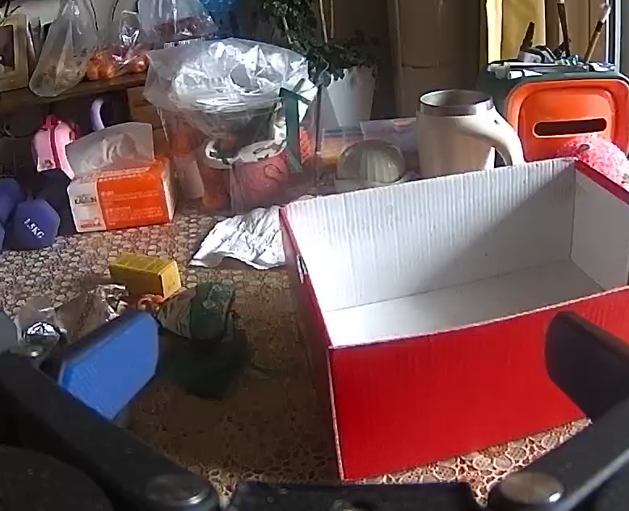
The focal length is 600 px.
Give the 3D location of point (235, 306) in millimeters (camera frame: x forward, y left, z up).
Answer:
(573, 75, -49)

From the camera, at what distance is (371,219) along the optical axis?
1.682ft

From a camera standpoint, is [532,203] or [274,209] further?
[274,209]

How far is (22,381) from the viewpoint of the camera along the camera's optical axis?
81 millimetres

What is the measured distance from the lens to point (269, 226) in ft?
2.339

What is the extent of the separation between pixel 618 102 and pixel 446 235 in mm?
351

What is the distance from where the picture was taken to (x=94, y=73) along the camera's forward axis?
182.5 centimetres

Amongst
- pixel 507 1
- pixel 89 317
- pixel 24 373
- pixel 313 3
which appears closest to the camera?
pixel 24 373

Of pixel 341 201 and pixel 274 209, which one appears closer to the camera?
pixel 341 201

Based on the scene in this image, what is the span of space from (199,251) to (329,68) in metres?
1.367

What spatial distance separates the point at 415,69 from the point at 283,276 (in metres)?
1.523

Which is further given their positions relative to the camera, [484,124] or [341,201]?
[484,124]

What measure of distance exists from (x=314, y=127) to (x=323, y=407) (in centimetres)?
50.1

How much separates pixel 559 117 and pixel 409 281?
32.6 centimetres

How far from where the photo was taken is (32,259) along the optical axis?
70.3 cm

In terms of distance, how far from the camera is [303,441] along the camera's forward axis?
0.406 metres

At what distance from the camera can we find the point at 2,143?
200.4 centimetres

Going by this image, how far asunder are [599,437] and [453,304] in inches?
18.53

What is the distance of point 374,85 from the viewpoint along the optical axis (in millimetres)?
2033

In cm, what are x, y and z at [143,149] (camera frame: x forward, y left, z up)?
(75.1, 22.3, 13.2)

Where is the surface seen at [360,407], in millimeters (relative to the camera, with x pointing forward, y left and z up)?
(331, -25, -86)

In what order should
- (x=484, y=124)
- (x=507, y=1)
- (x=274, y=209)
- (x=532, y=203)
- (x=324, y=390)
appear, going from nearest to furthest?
1. (x=324, y=390)
2. (x=532, y=203)
3. (x=484, y=124)
4. (x=274, y=209)
5. (x=507, y=1)

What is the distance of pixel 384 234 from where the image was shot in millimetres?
520
